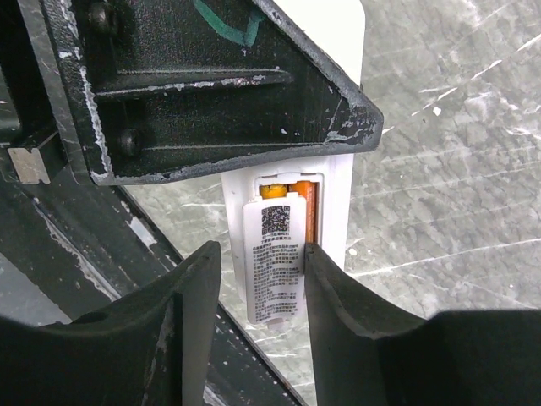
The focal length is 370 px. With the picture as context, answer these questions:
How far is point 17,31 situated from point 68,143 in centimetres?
2.5

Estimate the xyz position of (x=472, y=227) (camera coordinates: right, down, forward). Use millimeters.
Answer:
(191, 23, 341)

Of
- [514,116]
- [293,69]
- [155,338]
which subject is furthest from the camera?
[514,116]

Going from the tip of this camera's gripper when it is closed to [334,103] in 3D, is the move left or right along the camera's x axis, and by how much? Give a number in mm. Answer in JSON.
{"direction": "right", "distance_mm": 22}

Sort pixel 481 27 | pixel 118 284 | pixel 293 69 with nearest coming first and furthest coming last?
pixel 293 69
pixel 481 27
pixel 118 284

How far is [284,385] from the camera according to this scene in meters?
0.399

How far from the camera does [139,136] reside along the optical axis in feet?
0.333

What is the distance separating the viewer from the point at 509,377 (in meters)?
0.030

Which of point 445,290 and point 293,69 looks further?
point 445,290

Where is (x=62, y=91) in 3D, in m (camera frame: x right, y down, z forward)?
(-0.046, -0.024, 0.080)

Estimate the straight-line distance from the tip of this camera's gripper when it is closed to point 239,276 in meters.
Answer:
0.015

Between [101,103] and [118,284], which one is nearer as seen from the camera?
[101,103]

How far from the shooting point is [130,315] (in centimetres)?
7.4

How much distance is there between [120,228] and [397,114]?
257mm

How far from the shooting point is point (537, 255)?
355mm

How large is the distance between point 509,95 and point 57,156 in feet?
1.102

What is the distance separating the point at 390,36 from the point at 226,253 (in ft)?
0.744

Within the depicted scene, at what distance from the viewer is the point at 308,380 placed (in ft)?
1.307

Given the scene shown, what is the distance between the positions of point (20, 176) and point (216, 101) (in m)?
0.050

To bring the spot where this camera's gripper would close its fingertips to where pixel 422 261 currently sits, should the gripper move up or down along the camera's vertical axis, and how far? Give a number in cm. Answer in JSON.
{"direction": "down", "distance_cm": 3.9}

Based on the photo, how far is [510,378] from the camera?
0.097ft

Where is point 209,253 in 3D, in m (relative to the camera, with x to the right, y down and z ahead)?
(-0.021, 0.017, 0.124)

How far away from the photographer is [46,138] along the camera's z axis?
8.4cm

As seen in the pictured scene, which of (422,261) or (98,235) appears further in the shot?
(422,261)

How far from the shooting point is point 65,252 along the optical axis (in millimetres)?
327

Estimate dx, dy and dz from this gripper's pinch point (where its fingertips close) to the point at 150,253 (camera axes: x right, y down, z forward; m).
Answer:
(-0.106, 0.028, 0.186)

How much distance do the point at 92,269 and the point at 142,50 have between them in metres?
0.292
